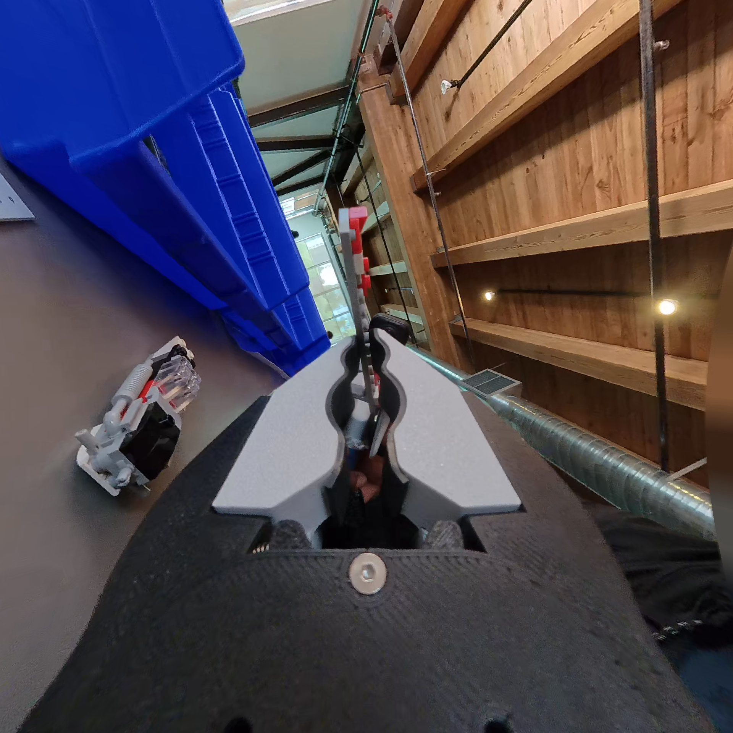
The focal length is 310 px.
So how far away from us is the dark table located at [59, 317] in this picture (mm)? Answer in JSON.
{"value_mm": 118}

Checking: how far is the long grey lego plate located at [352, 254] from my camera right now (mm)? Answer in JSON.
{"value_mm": 107}

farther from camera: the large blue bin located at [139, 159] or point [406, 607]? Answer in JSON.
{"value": "large blue bin located at [139, 159]"}

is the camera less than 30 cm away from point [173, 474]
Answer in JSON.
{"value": true}

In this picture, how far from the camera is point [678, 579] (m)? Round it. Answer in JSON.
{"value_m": 0.28}

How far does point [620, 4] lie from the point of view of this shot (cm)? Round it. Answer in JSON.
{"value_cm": 174}

